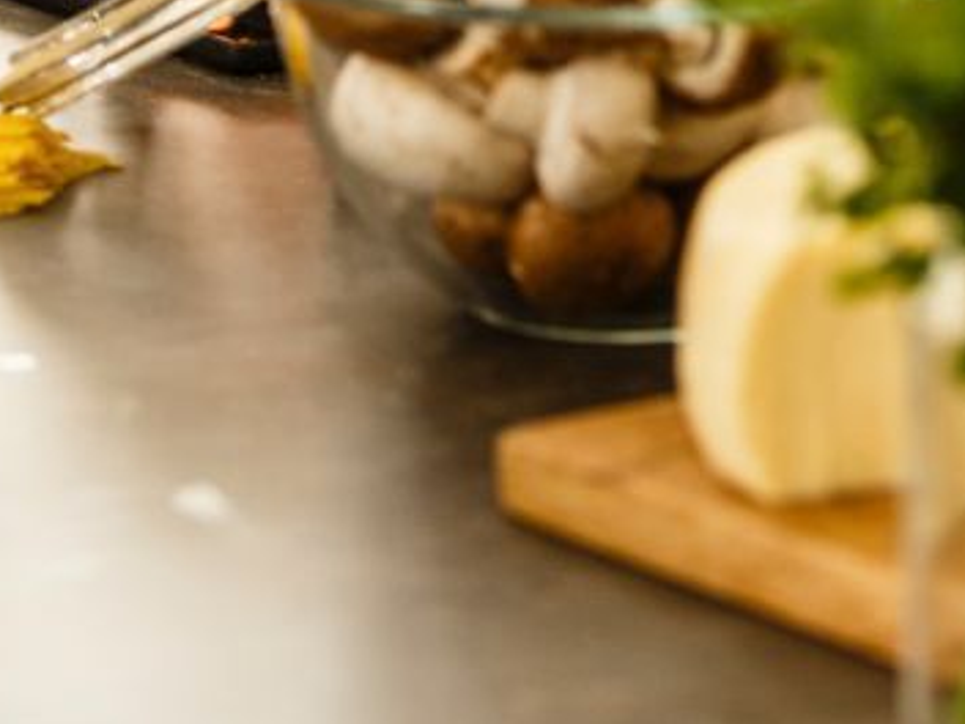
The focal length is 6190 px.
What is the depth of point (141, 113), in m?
1.89
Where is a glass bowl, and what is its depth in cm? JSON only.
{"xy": [511, 122], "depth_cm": 161.6}
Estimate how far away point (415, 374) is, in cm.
165.7
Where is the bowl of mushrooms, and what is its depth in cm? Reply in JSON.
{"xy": [552, 20], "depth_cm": 158.2}
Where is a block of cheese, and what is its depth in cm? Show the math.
Pixel: (815, 341)
Opposite edges: (719, 171), (952, 508)
Size in pixels = sqrt((952 - 719)**2 + (508 - 171)**2) = 410 px
True size ~ 10.0 cm
Depth = focal length * true size / size in pixels = 6190 * 10.0 / 410 = 151.0 cm
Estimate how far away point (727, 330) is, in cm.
151.2
